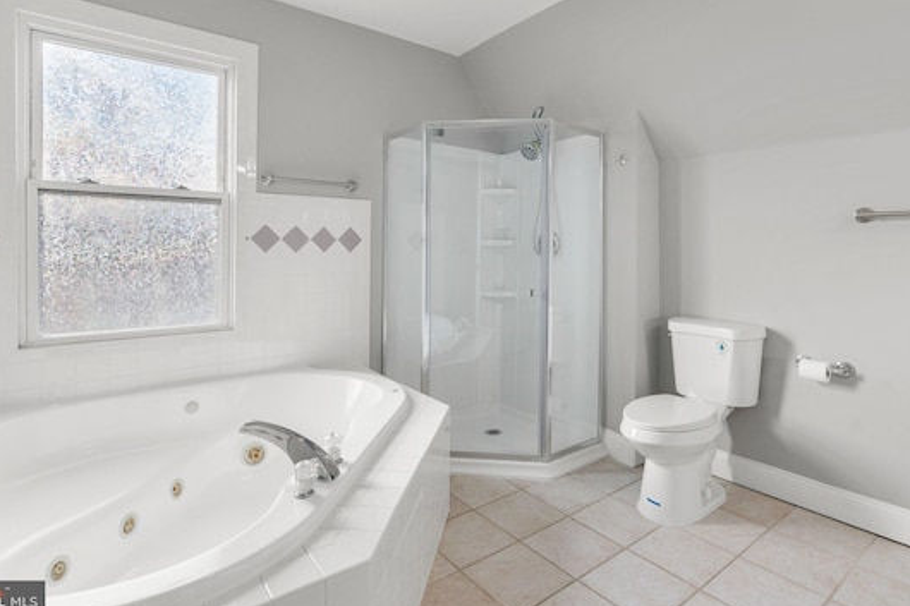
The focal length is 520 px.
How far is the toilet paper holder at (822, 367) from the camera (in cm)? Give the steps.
Endpoints: (796, 367), (856, 375)
Physical size: about 26.3 cm
Size in the image = sqrt((856 - 796)^2 + (375 - 367)^2) = 61 px
Depth = focal length * physical size / size in the image = 520 * 26.3 / 61 = 224.2 cm
